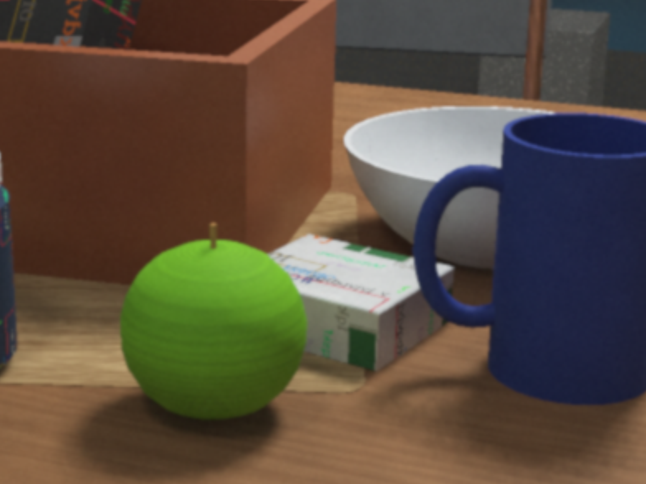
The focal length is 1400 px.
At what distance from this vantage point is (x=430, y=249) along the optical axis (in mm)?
609

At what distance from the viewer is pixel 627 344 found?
0.60 meters

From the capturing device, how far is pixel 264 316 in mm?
547

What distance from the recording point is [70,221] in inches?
28.22

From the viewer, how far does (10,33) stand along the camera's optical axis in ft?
2.56

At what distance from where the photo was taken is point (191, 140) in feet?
2.26

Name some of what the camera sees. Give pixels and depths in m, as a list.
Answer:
- box (360, 300): 0.630 m
- mug (567, 254): 0.581 m

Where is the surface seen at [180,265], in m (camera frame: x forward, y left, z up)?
(0.554, 0.056, -0.009)

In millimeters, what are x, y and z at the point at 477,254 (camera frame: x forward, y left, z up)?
(732, -80, -6)

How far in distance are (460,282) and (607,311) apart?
0.16 m

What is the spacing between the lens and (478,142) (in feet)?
2.79

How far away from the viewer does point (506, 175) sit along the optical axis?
59.6 cm
